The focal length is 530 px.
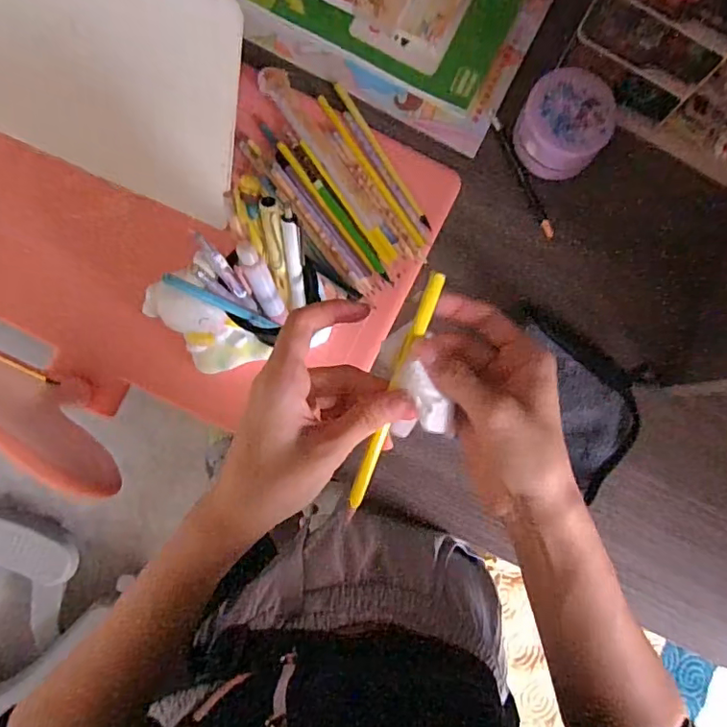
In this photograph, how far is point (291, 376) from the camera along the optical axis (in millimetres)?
256

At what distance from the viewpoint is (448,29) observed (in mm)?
531

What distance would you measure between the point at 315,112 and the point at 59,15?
0.690 feet

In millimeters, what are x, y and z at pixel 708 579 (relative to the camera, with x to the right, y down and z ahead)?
(343, 215, 499)

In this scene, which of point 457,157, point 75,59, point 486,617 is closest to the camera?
point 486,617

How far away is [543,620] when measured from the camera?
0.293 meters

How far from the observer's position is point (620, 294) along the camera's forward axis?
50.7 cm

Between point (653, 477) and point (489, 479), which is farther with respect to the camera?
point (653, 477)

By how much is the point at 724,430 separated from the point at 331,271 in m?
0.414

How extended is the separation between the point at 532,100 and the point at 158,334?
0.415 meters

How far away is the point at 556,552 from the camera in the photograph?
26.6 cm

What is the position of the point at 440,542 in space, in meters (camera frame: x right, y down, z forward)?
(0.070, 0.161, 0.466)

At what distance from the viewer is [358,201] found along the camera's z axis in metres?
0.517

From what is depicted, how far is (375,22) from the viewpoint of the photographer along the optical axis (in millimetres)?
521

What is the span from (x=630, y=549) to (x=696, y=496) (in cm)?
9.0

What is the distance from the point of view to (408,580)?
390 mm

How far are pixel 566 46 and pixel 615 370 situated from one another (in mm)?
325

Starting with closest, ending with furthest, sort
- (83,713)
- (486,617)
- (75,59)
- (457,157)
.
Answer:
(83,713) → (486,617) → (75,59) → (457,157)

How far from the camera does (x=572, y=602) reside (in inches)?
10.69

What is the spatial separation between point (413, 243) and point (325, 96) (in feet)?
0.548

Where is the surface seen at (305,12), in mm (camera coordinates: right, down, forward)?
(-54, -340, 546)

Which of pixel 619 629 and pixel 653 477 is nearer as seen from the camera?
pixel 619 629

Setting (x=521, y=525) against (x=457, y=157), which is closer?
(x=521, y=525)
